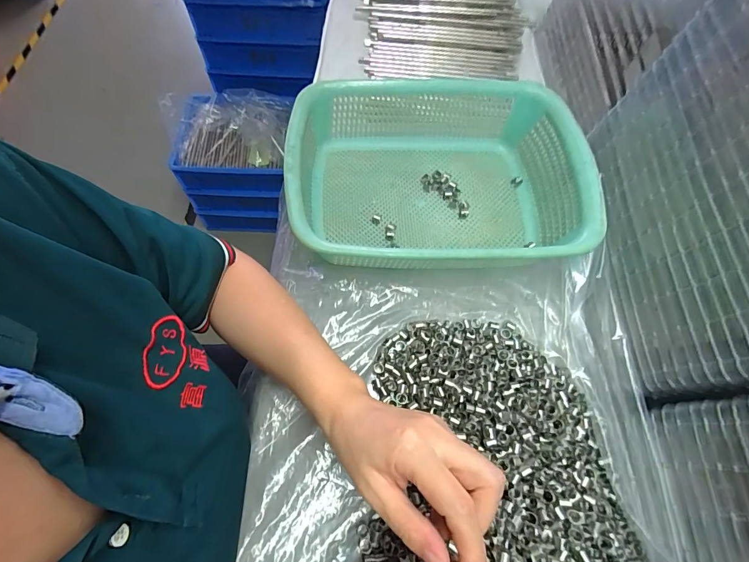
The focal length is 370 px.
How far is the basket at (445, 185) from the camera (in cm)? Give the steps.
Edge pixels: (284, 172), (600, 174)
Physical span ~ 34.3 cm
Span in pixels = sqrt((600 - 284)**2 + (174 - 172)**2) = 316 px
Depth = focal length * physical span / span in pixels = 370 * 34.3 / 316 = 40.2 cm
